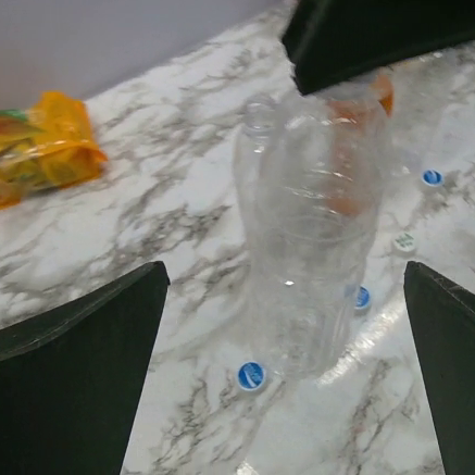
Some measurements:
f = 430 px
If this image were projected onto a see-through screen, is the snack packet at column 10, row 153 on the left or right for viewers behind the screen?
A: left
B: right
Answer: B
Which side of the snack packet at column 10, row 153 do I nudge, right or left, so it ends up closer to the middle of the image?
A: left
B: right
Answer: A
